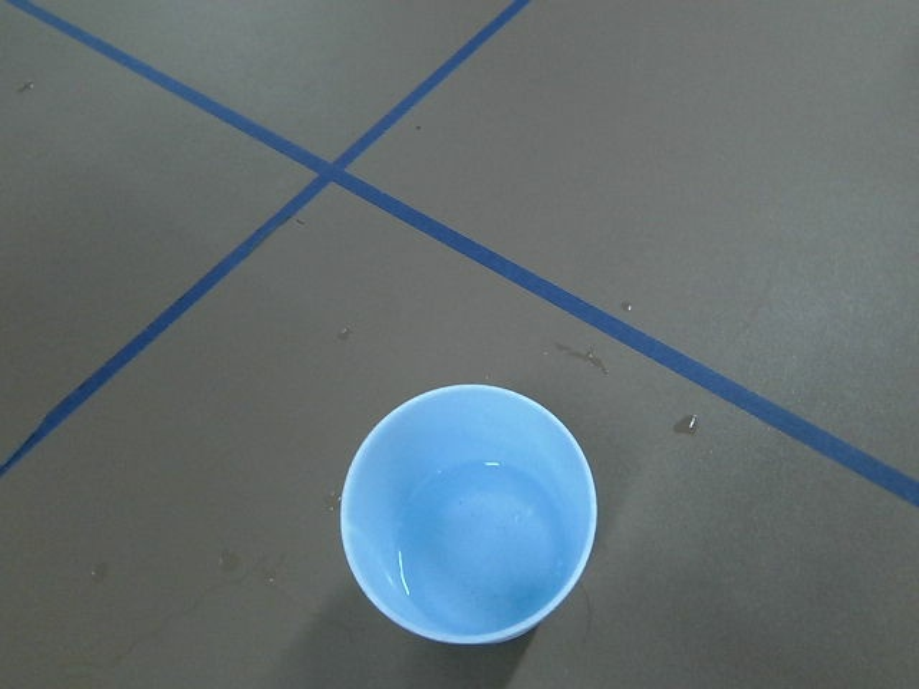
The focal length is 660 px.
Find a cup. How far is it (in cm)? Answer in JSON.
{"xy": [470, 495], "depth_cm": 27.1}
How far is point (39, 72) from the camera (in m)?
0.48
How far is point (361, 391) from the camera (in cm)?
31.4
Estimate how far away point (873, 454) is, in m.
0.27
